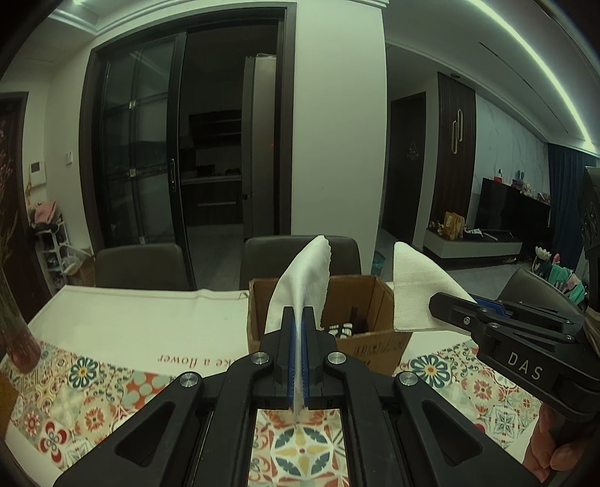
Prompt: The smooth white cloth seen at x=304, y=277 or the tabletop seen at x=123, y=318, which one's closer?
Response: The smooth white cloth

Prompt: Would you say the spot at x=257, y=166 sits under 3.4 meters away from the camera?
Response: Yes

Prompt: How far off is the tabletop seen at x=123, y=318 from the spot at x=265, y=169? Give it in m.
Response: Around 1.25 meters

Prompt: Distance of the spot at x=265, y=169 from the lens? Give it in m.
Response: Around 1.44 meters

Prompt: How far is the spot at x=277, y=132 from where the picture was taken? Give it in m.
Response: Around 1.22 meters

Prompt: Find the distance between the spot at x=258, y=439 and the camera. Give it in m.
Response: Around 0.25 meters

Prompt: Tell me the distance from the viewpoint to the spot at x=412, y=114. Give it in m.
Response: Around 2.37 meters

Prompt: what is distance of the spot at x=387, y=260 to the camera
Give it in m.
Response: Around 2.48 meters

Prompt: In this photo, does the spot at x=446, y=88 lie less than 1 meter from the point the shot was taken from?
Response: No

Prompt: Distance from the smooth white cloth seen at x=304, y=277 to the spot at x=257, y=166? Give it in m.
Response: Around 1.49 meters

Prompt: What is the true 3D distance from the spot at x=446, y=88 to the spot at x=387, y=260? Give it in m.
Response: Around 2.22 meters

